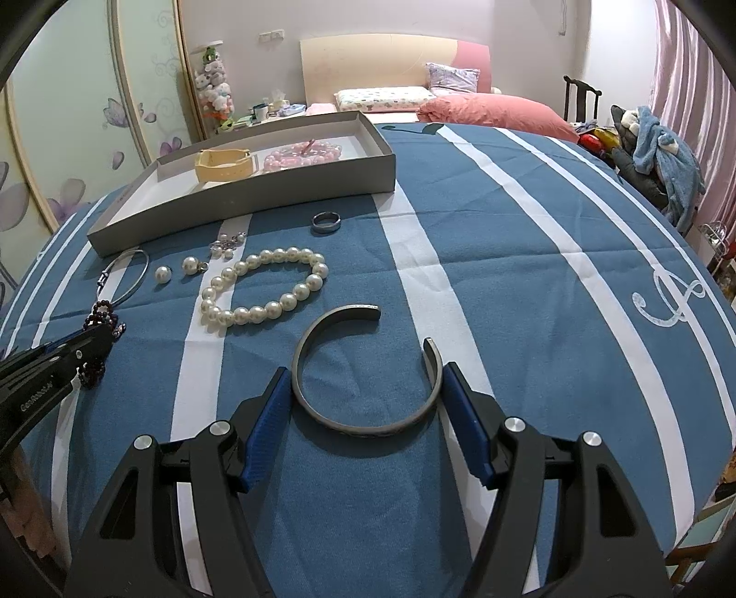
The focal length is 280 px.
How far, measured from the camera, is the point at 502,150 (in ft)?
1.05

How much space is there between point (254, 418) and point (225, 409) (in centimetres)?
4.9

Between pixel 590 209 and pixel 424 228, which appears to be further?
pixel 590 209

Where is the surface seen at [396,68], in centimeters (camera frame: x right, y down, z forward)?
(21.5, -170.1, 158.0)

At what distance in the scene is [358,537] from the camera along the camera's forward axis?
0.08 m

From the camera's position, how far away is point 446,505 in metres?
0.09

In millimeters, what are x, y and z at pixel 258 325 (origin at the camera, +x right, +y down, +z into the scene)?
(-60, 15, 148)

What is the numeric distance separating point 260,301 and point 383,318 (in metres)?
0.07

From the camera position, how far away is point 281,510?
8.7cm

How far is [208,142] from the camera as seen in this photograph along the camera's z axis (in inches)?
12.76

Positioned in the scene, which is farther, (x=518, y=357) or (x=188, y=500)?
(x=518, y=357)

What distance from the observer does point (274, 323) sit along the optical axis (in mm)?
149

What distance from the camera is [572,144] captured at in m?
0.41

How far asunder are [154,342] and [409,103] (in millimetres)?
1865

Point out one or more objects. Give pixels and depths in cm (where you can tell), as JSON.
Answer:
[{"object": "metal cuff bangle", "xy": [364, 368]}, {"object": "striped cloth", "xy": [529, 258], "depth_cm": 17.5}]

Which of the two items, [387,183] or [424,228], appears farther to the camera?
[387,183]

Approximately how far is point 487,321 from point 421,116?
153.4 centimetres

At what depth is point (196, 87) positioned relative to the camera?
1.32 meters
